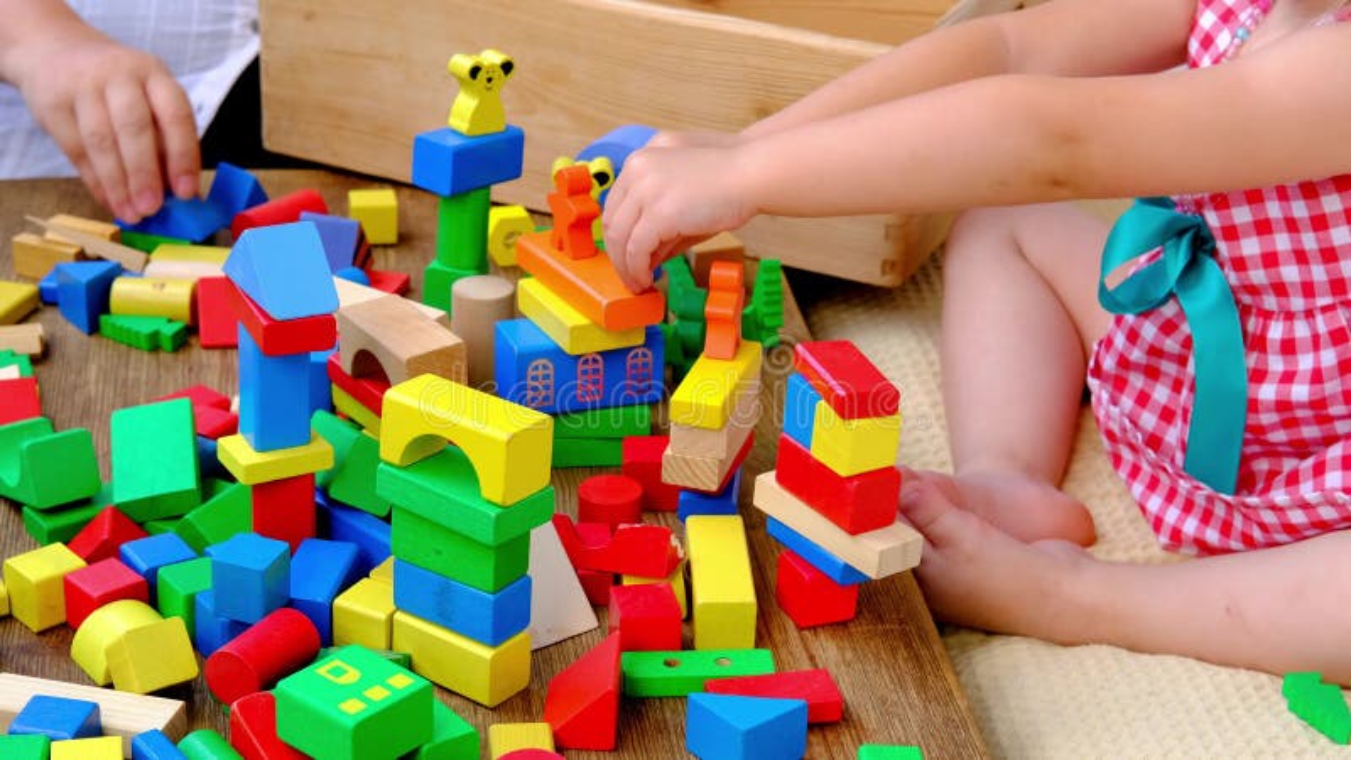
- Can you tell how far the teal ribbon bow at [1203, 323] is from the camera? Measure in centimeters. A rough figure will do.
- 110 cm.
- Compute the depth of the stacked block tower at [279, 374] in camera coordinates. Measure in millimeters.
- 914 mm.
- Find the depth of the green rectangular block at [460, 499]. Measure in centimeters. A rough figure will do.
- 85 cm.
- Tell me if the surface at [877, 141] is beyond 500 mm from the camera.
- Yep.
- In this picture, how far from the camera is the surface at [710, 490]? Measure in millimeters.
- 1003 mm.
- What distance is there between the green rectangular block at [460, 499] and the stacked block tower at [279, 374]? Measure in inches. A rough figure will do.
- 5 in.
